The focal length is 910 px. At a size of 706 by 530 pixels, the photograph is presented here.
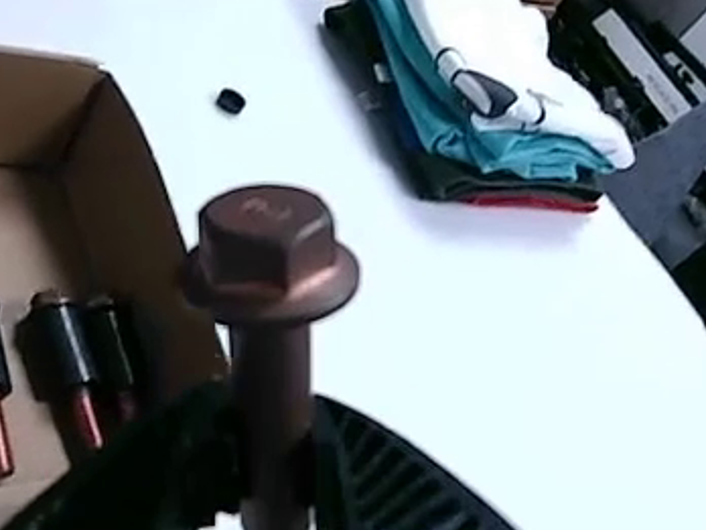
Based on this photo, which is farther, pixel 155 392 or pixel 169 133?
pixel 169 133

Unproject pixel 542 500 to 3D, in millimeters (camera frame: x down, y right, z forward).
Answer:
(115, 92, 452)

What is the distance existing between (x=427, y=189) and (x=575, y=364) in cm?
13.8

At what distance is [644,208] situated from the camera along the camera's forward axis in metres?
1.67

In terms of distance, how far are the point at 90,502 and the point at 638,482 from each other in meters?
0.45

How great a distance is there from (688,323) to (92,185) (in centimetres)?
42.5

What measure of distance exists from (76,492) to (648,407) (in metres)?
0.49

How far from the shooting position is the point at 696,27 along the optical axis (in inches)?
105.33

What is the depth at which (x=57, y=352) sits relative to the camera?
0.34 meters

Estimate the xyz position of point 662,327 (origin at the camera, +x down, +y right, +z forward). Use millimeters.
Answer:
(42, 204, 616)

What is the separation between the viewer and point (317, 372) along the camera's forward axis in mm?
429

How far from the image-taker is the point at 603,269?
0.63 meters

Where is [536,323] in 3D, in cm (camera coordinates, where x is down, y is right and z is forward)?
(3.5, 10.8, 54.6)

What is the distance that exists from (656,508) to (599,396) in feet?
0.22

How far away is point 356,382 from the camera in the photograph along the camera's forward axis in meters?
0.44

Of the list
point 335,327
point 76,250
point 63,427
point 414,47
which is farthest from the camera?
point 414,47

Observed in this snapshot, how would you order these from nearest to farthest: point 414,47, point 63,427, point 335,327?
point 63,427
point 335,327
point 414,47

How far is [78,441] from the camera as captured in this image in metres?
0.34

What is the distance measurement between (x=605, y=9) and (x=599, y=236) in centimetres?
233.6

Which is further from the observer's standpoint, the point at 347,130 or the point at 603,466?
the point at 347,130

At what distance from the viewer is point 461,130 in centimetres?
55.5

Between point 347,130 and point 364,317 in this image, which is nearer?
point 364,317

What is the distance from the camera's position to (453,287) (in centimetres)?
52.8
